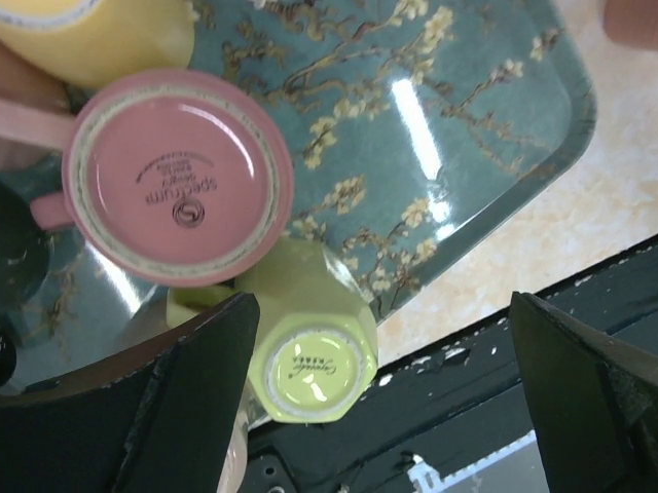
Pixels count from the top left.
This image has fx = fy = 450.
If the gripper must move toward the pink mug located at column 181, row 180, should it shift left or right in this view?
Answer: left
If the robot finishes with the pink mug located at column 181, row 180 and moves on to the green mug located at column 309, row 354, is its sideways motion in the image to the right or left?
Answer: right
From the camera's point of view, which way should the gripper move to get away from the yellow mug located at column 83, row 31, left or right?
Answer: right
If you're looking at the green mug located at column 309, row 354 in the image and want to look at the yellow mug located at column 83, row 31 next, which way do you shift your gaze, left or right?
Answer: left
